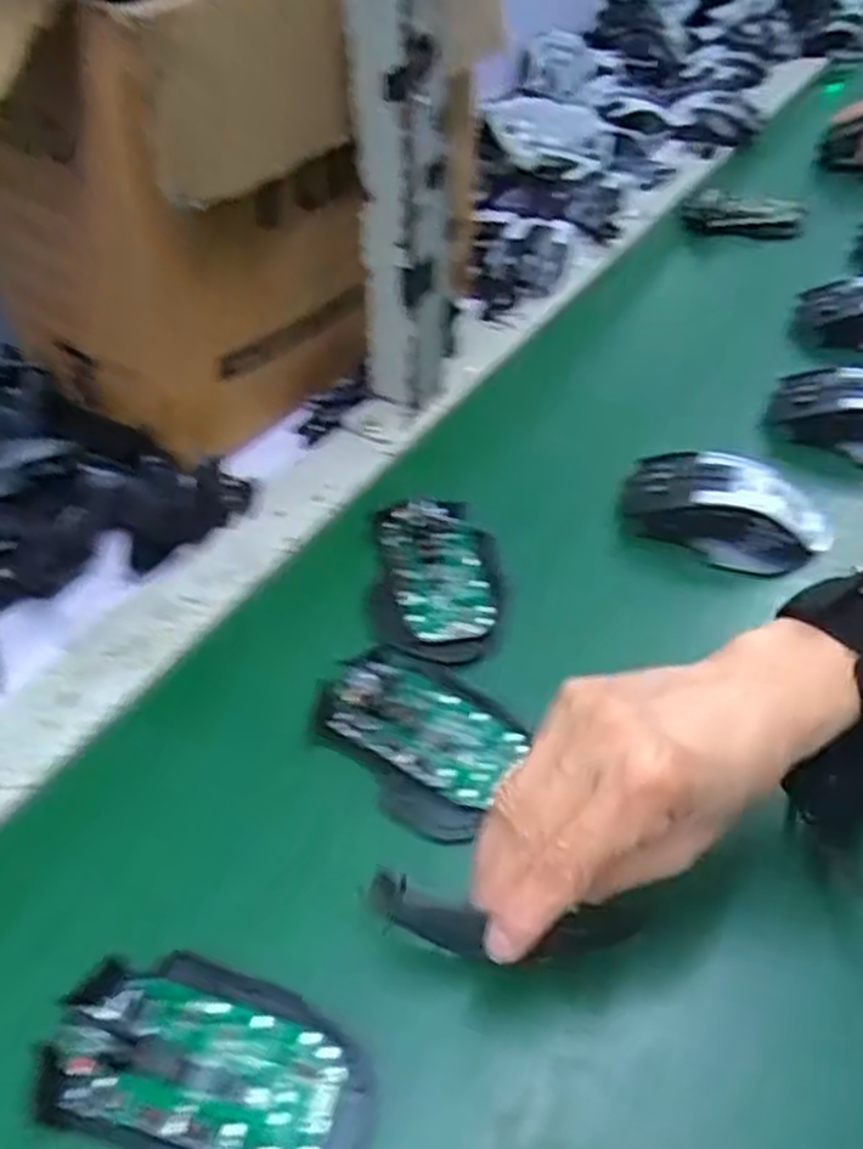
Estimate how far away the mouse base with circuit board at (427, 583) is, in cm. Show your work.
Opposite edges: (436, 499), (436, 664)
Physical span ≈ 9.0 cm
Span in the image = 664 - 499 = 165 px
Focal length ≈ 890 px
Distance from the camera = focal length · physical span / span in the image = 890 · 9.0 / 165 = 48.5 cm
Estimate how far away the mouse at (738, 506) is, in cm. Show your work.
Opposite edges: (625, 477), (830, 546)
Physical span ≈ 12.7 cm
Span in the image = √((830 - 625)² + (546 - 477)²) = 216 px
Distance from the camera = focal length · physical span / span in the image = 890 · 12.7 / 216 = 52.3 cm
